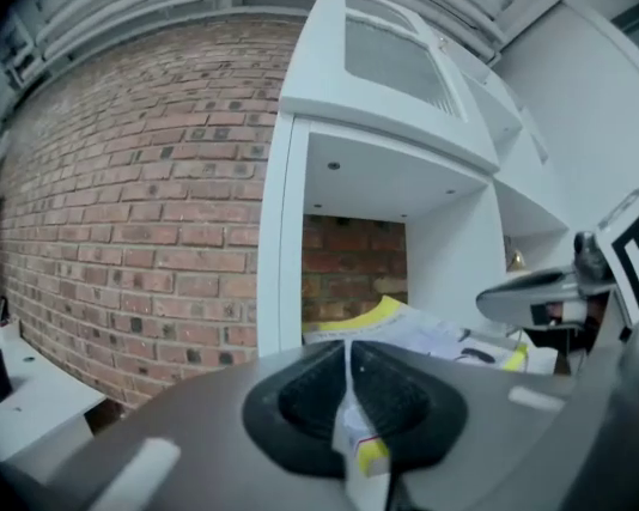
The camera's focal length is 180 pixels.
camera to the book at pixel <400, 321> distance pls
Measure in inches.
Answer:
around 10.6 inches
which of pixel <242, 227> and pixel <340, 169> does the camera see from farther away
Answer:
pixel <242, 227>
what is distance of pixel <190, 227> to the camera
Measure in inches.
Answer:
around 15.9 inches
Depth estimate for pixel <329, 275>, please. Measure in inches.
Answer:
around 17.4 inches
